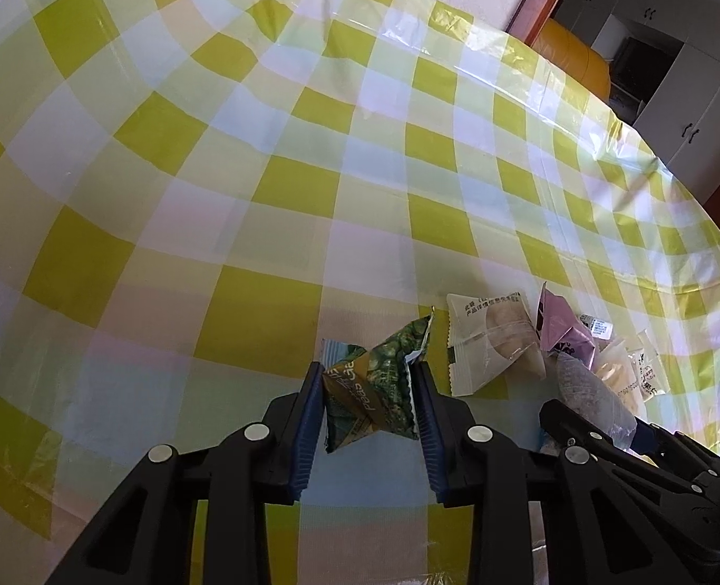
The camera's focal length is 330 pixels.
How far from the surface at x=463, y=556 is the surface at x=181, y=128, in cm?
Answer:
30.7
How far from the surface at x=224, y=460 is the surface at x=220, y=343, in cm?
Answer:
8.5
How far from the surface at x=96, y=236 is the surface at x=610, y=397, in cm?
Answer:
30.9
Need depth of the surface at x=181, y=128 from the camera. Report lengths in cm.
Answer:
18.5
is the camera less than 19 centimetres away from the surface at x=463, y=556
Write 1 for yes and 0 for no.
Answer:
1
